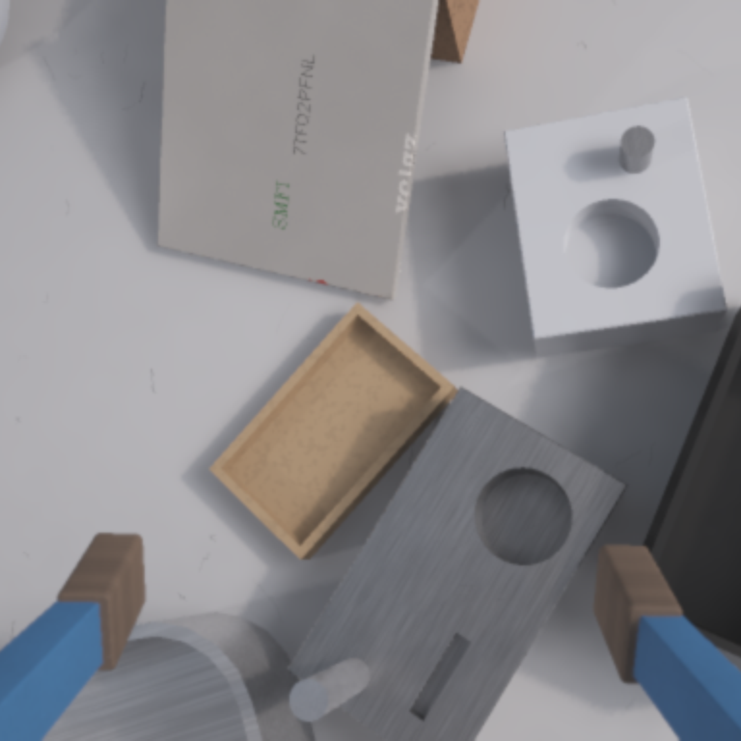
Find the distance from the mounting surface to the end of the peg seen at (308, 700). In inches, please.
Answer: 1.9
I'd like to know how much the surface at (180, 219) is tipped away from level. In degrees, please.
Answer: 32
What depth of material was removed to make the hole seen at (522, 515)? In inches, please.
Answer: 1.0
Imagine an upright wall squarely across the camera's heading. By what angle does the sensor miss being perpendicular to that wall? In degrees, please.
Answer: 16
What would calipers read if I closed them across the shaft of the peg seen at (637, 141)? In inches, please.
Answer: 0.4
